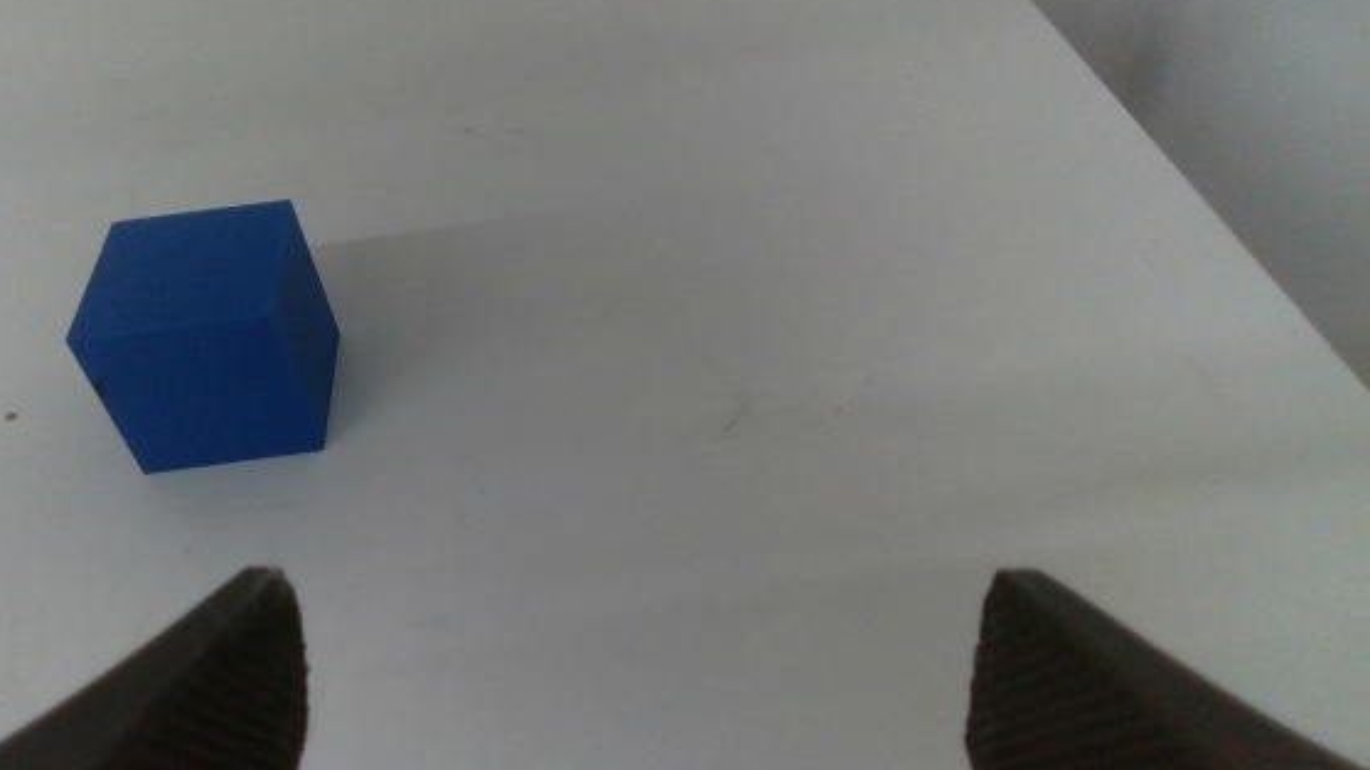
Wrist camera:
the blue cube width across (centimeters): 7.5
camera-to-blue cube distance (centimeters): 27.6
